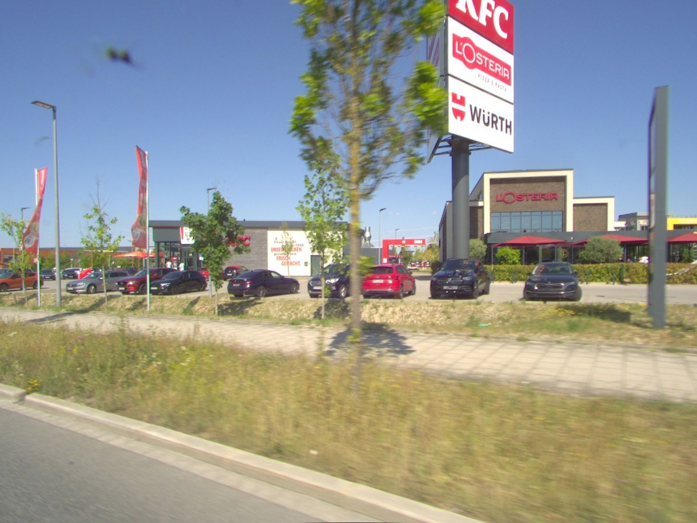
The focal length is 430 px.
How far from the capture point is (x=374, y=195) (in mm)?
4670

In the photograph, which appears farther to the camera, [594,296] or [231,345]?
[594,296]

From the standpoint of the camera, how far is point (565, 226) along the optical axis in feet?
131

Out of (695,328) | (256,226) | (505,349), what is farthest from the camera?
(256,226)

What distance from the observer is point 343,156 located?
417 cm

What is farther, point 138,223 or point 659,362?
point 138,223

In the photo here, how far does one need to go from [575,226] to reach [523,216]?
15.2 ft

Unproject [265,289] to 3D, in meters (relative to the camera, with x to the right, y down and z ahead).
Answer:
(-4.47, 1.47, 23.23)

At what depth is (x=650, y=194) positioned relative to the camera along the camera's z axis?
32.6 ft

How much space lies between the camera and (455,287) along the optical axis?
58.5ft

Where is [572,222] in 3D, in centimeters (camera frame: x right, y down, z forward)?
(2066, -348, 3947)

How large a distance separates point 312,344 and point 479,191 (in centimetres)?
3989

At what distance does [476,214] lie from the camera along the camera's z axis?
41.5 m

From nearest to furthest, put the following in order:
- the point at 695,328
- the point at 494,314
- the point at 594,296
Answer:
the point at 695,328, the point at 494,314, the point at 594,296

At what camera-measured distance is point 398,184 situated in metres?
4.66

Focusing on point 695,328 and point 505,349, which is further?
point 695,328

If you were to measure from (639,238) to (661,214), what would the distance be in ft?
107

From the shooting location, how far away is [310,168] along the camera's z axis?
4719mm

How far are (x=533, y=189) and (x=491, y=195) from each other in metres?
3.87

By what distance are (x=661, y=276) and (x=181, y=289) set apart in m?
25.5

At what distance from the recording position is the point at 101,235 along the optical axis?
2087 cm

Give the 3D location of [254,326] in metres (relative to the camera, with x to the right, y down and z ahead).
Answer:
(-2.29, 1.52, 10.41)

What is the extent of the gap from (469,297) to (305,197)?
27.6 ft
